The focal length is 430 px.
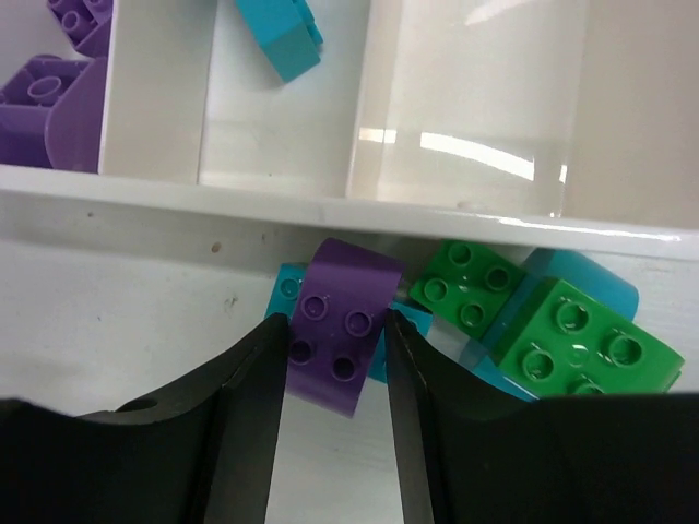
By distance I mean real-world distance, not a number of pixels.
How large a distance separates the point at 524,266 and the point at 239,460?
0.413 feet

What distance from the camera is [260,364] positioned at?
0.112 m

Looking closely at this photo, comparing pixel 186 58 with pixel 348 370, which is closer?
pixel 348 370

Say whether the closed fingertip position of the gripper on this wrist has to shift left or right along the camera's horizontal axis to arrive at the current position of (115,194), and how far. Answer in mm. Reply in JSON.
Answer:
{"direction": "left", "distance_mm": 56}

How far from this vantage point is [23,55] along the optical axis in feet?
0.702

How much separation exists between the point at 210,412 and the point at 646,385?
0.378 ft

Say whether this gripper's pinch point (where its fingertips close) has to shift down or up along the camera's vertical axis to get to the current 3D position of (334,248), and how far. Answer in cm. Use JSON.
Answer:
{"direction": "up", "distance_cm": 2.5}

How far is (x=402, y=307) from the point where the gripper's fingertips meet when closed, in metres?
0.026

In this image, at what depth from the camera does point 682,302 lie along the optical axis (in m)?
0.176

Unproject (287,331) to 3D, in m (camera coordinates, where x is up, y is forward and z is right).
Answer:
(-0.023, 0.149, -0.022)

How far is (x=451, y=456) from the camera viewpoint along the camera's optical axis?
0.194 feet

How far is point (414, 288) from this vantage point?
164 millimetres

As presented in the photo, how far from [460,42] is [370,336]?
133mm

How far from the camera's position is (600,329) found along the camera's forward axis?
119mm

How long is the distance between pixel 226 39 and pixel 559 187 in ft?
0.538

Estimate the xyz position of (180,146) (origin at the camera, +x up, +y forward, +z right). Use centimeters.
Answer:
(5.0, 18.2, -7.2)

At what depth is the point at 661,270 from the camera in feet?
0.580

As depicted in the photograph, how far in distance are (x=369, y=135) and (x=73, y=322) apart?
0.579 feet

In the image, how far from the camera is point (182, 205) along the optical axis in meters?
0.109

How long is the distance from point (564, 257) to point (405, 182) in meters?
0.072

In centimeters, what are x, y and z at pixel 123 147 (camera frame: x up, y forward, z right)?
(4.0, 14.6, -7.8)

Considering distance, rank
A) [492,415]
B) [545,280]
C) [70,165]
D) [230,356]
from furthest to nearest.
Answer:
[70,165], [545,280], [230,356], [492,415]

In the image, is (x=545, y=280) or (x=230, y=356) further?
(x=545, y=280)

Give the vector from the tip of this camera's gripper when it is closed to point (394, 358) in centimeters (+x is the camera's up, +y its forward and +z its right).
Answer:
(-0.9, -2.0, 1.8)

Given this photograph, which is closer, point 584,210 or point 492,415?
point 492,415

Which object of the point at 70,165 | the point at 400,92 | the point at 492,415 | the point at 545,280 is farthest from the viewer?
the point at 400,92

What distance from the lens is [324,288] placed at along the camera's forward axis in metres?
0.147
